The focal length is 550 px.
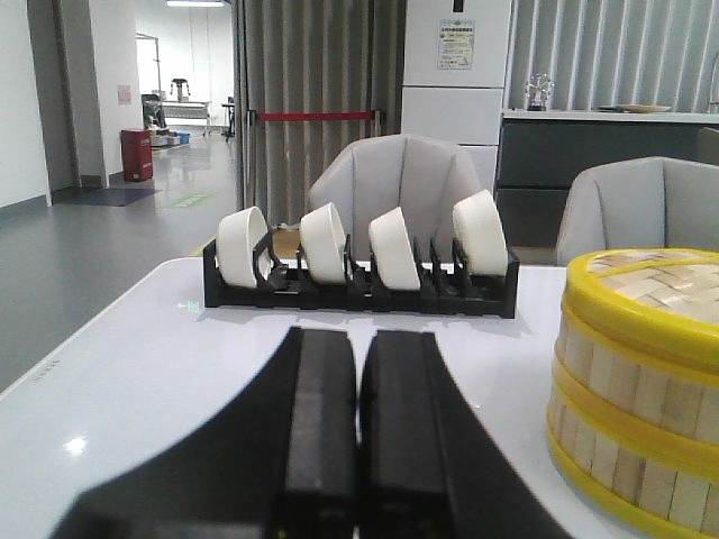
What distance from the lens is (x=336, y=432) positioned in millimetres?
84

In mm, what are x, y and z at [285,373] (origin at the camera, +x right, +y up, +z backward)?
(-13, -23, -97)

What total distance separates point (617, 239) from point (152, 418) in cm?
90.9

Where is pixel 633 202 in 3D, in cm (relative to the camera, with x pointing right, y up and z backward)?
(53.2, 8.2, -108.4)

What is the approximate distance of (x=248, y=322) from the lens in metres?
0.675

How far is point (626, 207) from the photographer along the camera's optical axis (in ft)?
3.546

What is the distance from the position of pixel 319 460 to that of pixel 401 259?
0.619 m

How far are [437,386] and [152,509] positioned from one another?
5.0cm

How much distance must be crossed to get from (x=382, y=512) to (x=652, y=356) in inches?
12.60

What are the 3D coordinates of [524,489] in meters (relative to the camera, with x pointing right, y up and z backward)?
(0.022, -0.033, -0.075)

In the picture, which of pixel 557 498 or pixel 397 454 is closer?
pixel 397 454

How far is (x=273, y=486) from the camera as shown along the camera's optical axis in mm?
70

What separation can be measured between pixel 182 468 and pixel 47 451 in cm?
44.4

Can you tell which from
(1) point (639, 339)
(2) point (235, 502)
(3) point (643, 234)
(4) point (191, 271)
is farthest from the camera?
(3) point (643, 234)

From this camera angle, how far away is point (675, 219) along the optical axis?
3.516 feet

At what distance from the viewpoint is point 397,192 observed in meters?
1.617

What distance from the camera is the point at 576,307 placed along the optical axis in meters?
0.399

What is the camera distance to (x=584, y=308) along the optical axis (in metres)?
0.387

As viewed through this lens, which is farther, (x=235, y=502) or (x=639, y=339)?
(x=639, y=339)

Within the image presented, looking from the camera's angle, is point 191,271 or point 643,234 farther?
point 643,234

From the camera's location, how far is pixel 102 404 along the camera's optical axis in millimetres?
498

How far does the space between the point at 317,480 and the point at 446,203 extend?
1.478m

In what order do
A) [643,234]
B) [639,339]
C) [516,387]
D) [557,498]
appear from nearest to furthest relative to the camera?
[639,339], [557,498], [516,387], [643,234]
